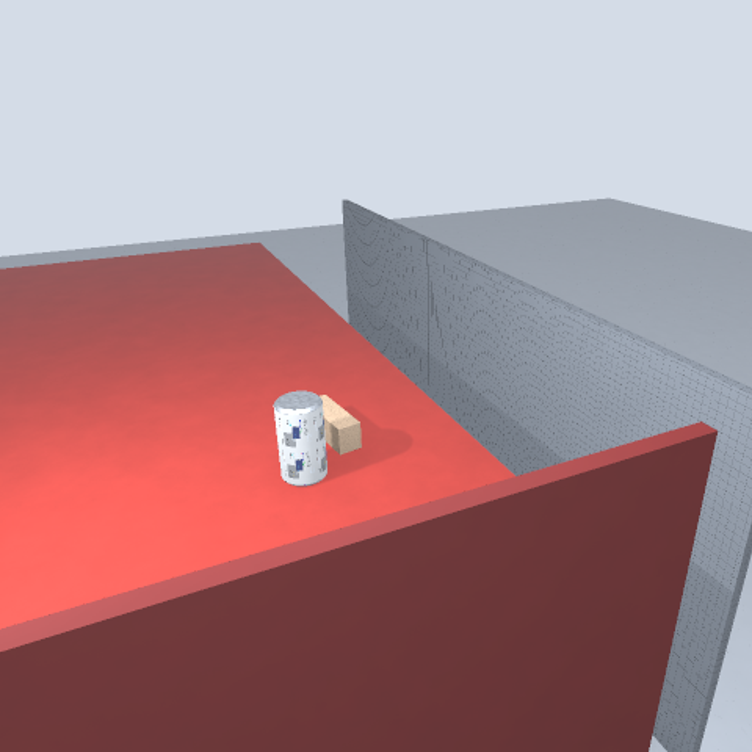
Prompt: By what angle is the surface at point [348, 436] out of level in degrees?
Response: roughly 89 deg

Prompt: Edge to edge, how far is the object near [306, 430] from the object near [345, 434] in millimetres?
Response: roughly 37 mm

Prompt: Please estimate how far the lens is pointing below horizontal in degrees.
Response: roughly 25 deg

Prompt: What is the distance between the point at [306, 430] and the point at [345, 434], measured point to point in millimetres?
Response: roughly 115 mm

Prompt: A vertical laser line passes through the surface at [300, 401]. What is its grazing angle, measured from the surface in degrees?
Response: roughly 89 deg

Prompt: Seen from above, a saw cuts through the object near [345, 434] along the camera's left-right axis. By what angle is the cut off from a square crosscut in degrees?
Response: roughly 30 deg

